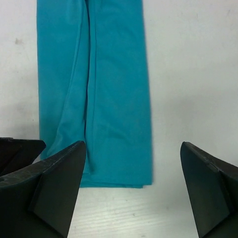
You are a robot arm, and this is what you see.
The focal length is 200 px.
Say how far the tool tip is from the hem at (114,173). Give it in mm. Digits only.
180
